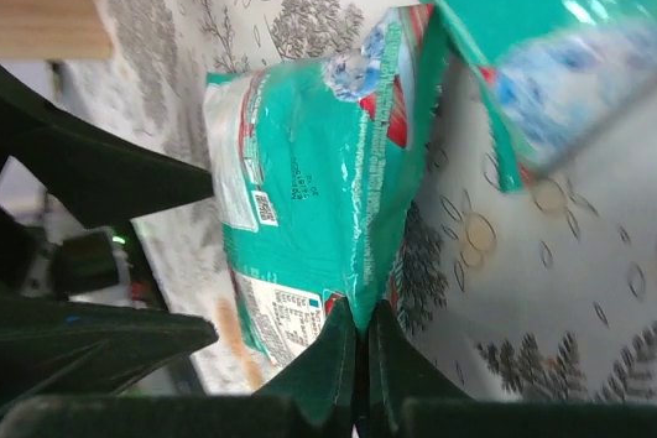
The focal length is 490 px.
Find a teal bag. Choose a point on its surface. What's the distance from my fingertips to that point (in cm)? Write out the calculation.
Where the fingertips would meet: pixel (365, 309), depth ≈ 14.9 cm
Teal bag: pixel (316, 141), depth ≈ 12.6 cm
Ahead = object depth - fingertip depth = 12.6 - 14.9 = -2.3 cm
Right of the fingertips ≈ -1.3 cm
Down from the fingertips ≈ -4.6 cm
Total distance = √(ahead² + right² + down²) = √((-2.3)² + (-1.3)² + (-4.6)²) = 5.3 cm
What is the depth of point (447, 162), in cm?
13.7
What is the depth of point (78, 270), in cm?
46.2
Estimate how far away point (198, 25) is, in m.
0.249
